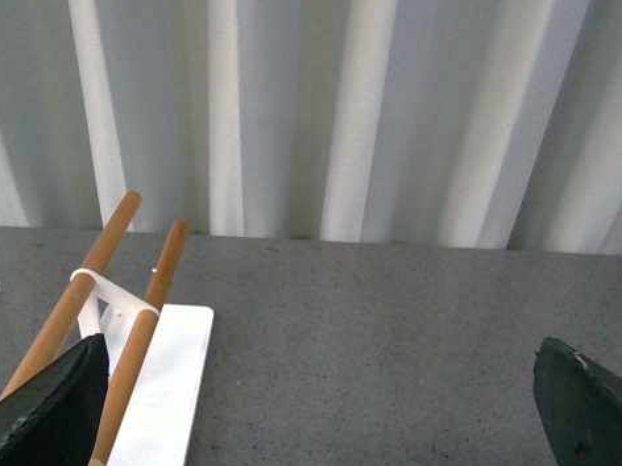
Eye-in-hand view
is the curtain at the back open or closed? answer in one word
closed

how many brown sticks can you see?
two sticks

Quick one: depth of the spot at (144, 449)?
Close to 38.8cm.

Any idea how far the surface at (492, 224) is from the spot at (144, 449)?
About 49.9cm, straight-line.

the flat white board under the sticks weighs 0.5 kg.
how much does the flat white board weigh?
the flat white board weighs 0.5 kg.

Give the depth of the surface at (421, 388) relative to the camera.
Somewhere near 47.8cm.

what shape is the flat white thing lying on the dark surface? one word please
rectangular

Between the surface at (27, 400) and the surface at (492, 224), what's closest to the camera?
It's the surface at (27, 400).

